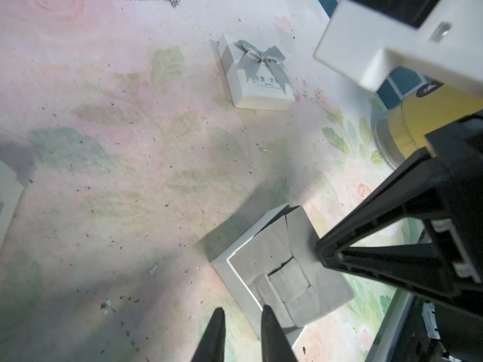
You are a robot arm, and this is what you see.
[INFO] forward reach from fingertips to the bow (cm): 19.6
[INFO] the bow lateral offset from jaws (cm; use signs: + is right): 1.2
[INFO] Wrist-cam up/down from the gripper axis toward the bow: up
